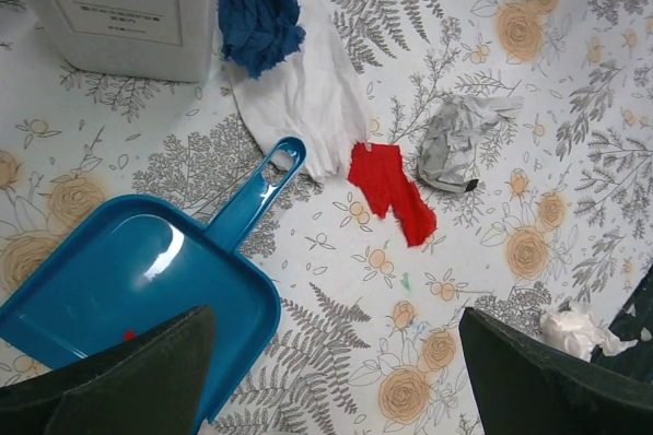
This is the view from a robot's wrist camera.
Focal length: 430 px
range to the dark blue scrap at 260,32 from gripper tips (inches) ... 7
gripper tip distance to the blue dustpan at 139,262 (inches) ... 6
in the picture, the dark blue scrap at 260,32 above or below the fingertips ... above
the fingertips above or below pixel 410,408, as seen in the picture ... above
